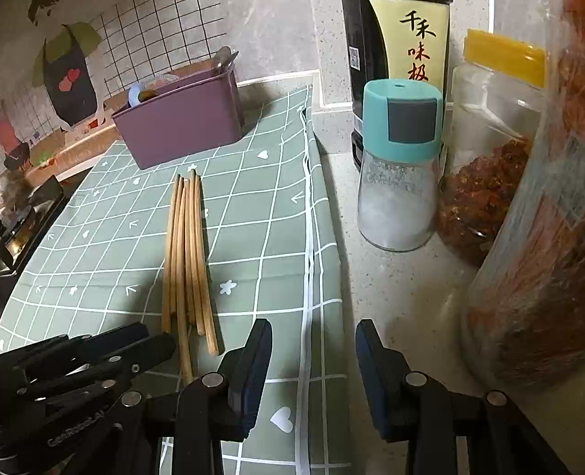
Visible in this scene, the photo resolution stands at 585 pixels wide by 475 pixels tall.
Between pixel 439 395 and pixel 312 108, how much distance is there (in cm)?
30.7

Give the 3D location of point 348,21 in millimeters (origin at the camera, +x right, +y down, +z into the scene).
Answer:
(40, -174, 170)

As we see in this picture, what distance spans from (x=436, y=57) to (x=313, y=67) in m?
0.313

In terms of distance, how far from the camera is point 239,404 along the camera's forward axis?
0.223ft

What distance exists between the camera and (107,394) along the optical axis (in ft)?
0.269

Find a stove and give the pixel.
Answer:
(20, 227)

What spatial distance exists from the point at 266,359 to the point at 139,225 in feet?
0.853

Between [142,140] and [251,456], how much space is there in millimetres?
413

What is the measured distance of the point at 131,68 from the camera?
41.1 cm

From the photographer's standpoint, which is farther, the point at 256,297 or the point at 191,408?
the point at 256,297

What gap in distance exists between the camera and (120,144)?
49.9cm

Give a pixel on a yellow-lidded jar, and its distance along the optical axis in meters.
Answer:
[491,141], 0.135 meters

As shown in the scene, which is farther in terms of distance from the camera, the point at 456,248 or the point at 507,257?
the point at 456,248

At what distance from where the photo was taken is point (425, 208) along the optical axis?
17.5 cm

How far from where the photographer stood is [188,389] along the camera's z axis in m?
0.070

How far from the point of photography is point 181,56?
1.336 feet

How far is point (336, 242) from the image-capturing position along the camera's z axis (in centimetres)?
20.1

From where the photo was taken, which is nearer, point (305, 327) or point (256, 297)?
point (305, 327)

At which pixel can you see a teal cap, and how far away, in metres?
[400, 127], 0.137 metres

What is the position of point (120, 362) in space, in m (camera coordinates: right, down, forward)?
(-0.093, 0.064, 0.117)

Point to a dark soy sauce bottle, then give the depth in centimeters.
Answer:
(394, 46), 15.8 centimeters
